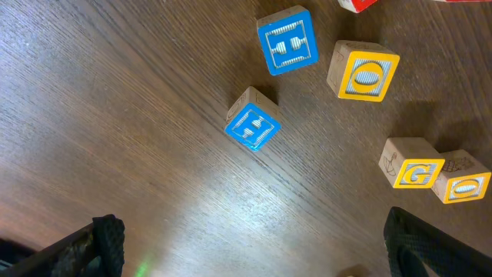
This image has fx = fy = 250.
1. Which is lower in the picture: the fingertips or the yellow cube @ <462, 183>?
the fingertips
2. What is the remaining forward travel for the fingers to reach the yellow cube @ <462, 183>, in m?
approximately 0.091 m
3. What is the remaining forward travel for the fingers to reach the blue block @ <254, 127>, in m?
approximately 0.091 m
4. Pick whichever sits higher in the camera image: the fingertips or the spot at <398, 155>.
the spot at <398, 155>
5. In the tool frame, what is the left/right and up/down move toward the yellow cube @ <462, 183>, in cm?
17.3 cm right / 4.6 cm down
